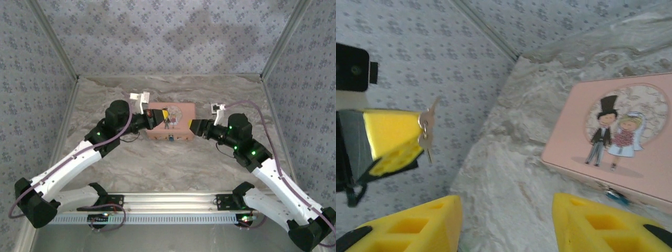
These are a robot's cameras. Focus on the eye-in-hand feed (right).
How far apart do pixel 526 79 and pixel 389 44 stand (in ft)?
1.556

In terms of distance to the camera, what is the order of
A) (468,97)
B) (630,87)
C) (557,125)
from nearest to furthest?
(630,87), (557,125), (468,97)

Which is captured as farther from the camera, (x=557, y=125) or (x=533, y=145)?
(x=533, y=145)

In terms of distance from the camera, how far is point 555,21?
0.678 m

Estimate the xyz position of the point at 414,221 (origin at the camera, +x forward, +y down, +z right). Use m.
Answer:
(0.072, 0.034, -0.032)

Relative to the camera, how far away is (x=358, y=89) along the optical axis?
0.196 m

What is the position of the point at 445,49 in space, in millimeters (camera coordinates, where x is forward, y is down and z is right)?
(773, -292, -224)

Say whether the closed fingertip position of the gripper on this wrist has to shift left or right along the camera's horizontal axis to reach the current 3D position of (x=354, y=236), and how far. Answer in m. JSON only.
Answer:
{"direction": "left", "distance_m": 0.046}

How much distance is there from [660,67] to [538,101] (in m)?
0.305

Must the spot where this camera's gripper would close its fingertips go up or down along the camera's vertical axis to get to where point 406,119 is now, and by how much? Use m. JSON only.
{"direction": "up", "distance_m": 0.040}

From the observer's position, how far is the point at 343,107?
0.610 ft

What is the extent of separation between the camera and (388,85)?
67.1 cm

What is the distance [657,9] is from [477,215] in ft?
2.201

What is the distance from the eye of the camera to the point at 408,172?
0.722m

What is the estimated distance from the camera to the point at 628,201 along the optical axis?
309 mm

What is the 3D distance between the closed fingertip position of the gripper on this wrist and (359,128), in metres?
0.126

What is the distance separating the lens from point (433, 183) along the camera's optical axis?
0.775 metres

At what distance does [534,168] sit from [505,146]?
0.156 m

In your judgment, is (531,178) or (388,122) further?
(531,178)

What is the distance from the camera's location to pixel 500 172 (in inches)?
22.67

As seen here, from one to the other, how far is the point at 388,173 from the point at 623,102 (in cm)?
32.5

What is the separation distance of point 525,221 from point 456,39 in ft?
2.262

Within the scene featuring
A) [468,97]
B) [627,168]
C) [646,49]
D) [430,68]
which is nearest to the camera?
[627,168]

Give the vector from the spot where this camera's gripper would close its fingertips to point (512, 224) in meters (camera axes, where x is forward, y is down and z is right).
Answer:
(0.362, 0.182, 0.015)

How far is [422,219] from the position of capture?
0.235ft

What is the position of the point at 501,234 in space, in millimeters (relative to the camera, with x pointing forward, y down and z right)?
(461, 245, -7)

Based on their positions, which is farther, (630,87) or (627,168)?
(630,87)
